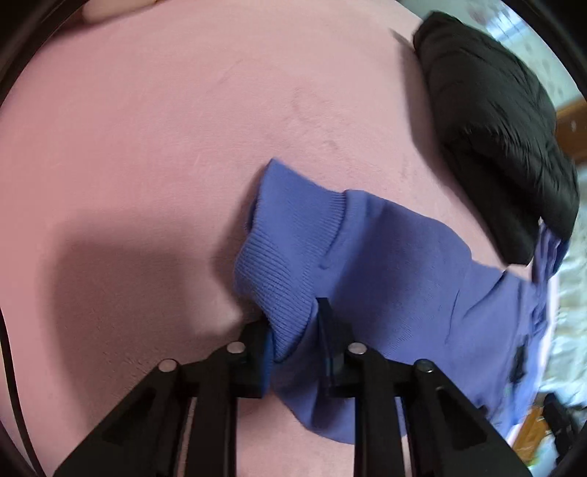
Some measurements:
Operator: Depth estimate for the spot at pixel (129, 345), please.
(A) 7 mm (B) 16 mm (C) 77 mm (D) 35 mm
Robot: (C) 77 mm
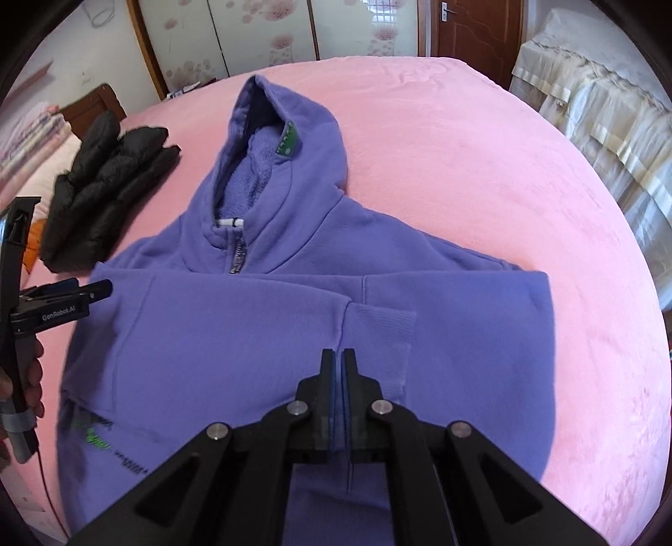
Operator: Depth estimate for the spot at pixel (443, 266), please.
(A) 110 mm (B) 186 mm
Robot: (B) 186 mm
